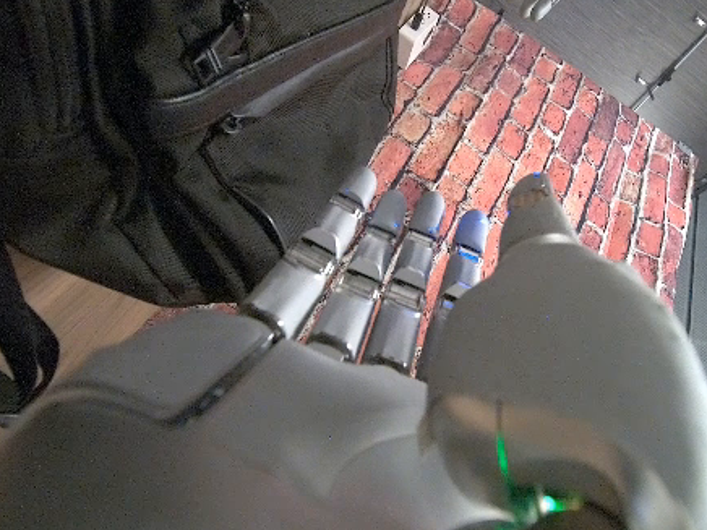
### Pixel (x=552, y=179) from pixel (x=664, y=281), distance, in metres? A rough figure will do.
about 0.34 metres

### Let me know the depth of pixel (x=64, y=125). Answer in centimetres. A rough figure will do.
about 18 centimetres

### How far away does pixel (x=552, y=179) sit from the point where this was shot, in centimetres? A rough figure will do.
about 81 centimetres

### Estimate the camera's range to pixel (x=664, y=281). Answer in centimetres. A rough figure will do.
about 72 centimetres

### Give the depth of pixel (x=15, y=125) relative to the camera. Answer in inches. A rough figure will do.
about 7 inches

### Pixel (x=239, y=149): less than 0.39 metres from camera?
yes

